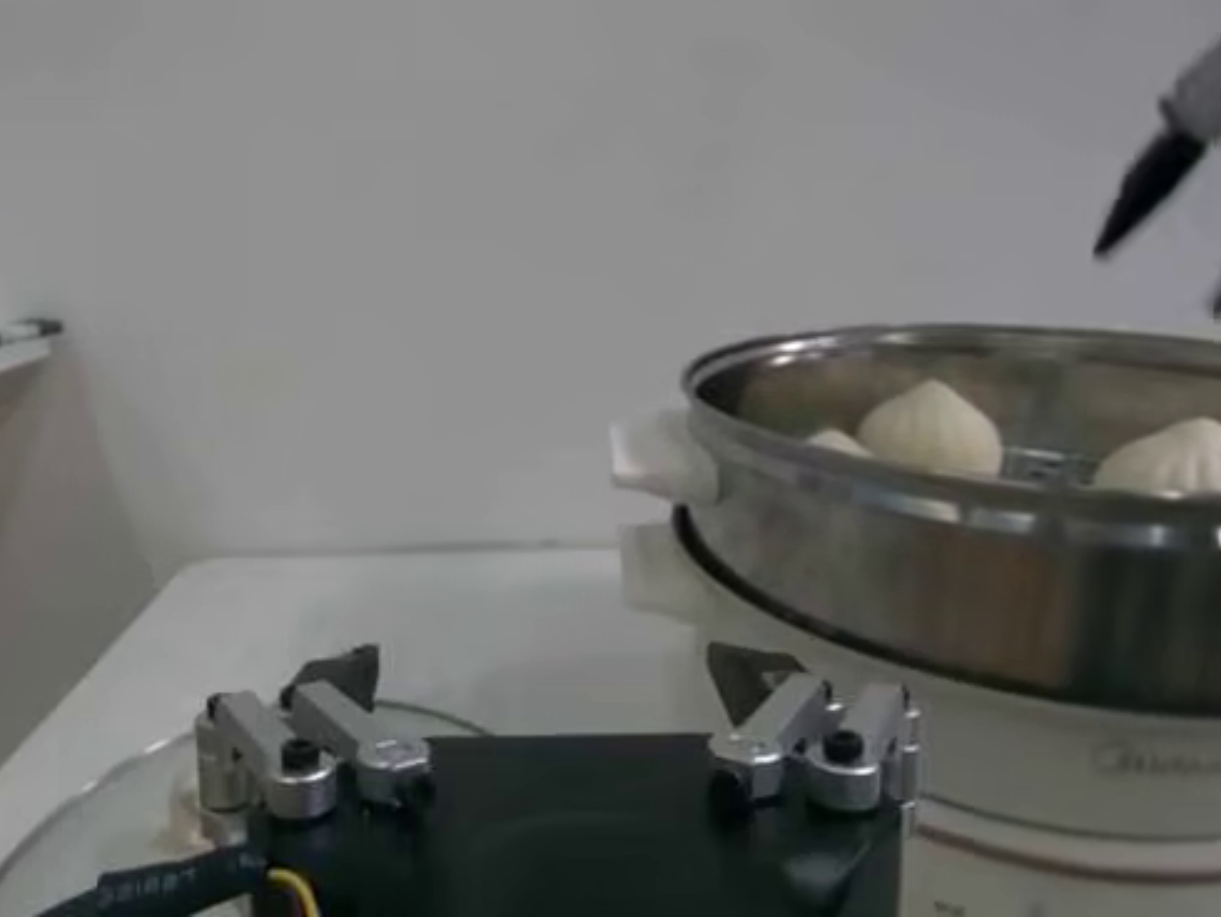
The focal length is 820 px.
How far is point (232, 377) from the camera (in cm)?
70.8
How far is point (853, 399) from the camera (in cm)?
48.2
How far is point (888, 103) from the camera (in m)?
0.60
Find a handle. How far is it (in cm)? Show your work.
Position in the image: (664, 467)
Edge pixels: (614, 457), (711, 457)
Size in the image = 711 - 614 = 97 px
Actual size ~ 4.3 cm
Depth = focal length * actual size / size in the image = 820 * 4.3 / 97 = 36.4 cm
